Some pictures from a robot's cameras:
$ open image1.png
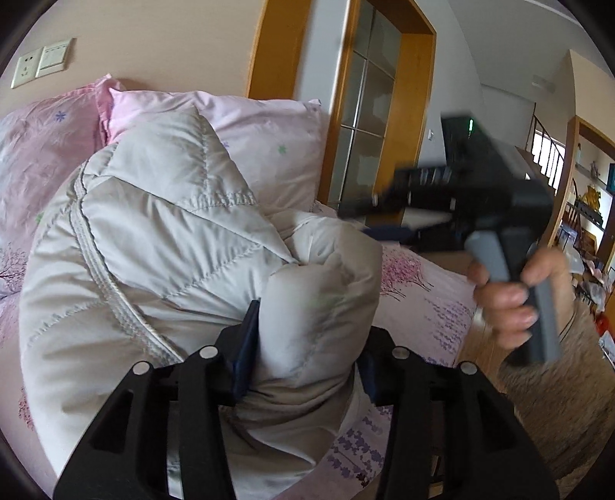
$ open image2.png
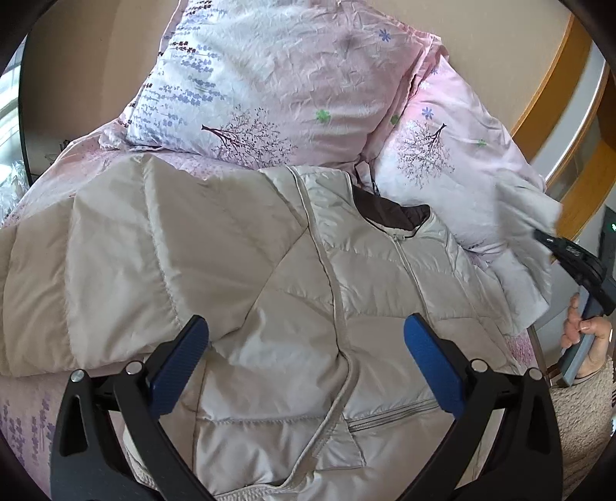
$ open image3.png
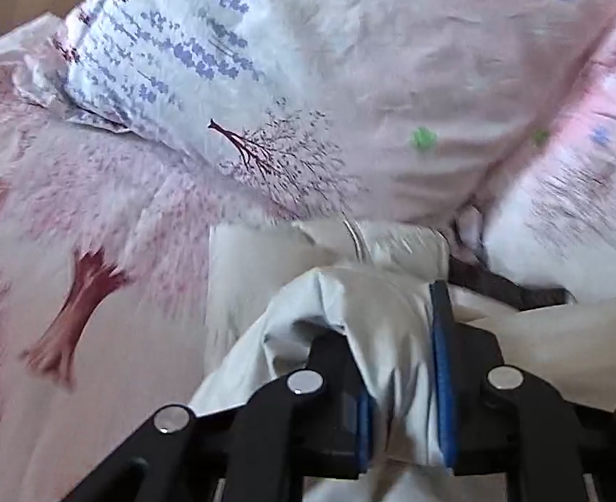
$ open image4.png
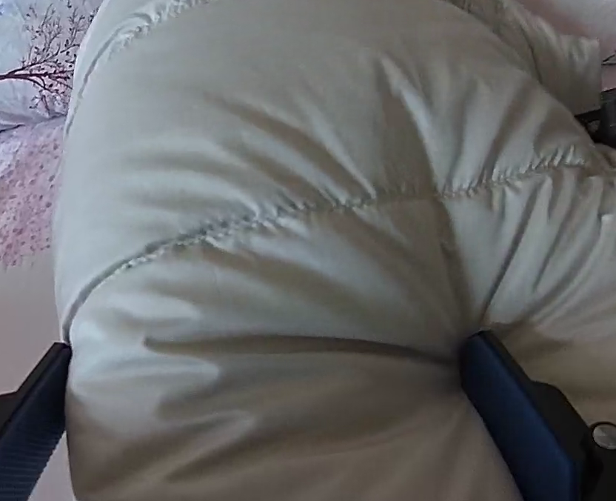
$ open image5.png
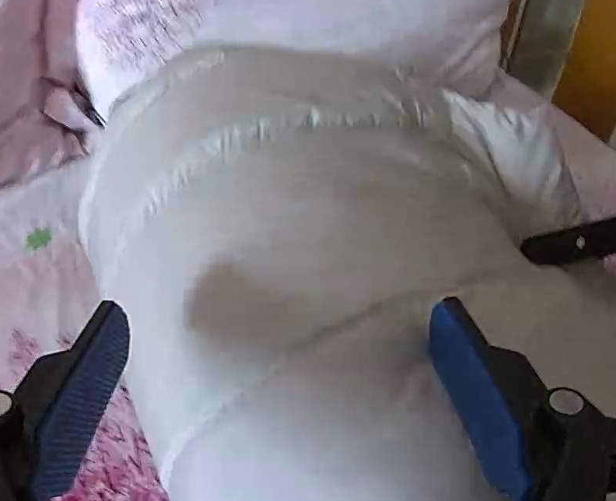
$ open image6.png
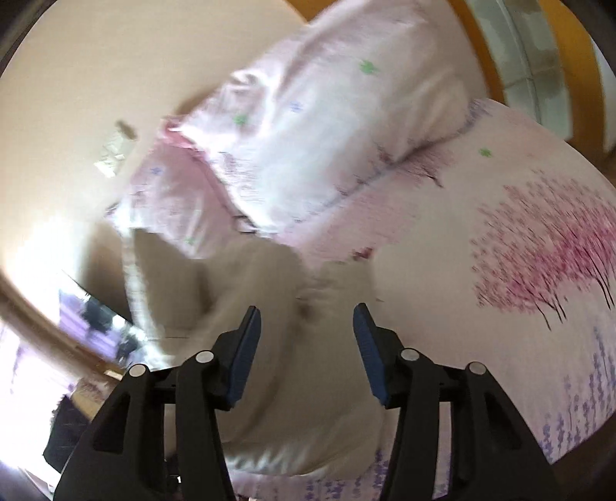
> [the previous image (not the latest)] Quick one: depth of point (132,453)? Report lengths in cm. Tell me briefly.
Around 24 cm.
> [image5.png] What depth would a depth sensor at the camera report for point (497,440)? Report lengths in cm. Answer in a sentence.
It's roughly 8 cm from the lens.
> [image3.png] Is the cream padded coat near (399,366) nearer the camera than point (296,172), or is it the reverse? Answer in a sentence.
The nearer one is the cream padded coat near (399,366).
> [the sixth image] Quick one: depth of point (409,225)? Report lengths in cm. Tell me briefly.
31 cm from the camera.
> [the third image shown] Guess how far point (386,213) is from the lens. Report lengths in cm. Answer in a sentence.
Its depth is about 38 cm.
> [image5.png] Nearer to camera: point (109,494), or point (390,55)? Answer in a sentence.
The nearer one is point (109,494).
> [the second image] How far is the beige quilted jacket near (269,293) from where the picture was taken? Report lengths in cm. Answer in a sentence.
Its depth is about 19 cm.
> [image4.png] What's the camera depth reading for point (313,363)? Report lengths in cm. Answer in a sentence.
I'd say 9 cm.
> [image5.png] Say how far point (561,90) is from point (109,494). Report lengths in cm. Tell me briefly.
~178 cm
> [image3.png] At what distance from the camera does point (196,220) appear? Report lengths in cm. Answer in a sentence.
Its depth is about 34 cm.
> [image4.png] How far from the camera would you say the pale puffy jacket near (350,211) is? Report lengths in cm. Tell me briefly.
10 cm from the camera.
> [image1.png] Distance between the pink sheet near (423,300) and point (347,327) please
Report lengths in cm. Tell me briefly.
About 39 cm.
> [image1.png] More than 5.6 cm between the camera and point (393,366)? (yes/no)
Yes
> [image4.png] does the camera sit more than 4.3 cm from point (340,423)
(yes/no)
Yes
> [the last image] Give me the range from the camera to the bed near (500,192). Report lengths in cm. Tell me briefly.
Estimated at 23 cm.
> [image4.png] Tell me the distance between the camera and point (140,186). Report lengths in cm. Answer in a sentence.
Its depth is about 10 cm.
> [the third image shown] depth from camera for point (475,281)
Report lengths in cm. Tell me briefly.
Looks like 42 cm.
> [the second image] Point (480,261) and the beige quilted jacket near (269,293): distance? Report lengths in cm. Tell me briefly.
approx 52 cm
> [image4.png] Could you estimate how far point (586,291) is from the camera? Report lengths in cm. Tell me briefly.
Roughly 11 cm.
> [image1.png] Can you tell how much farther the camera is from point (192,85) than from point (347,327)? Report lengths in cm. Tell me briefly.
Around 32 cm deeper.
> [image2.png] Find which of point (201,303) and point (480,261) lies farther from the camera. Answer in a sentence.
Point (480,261) is further.
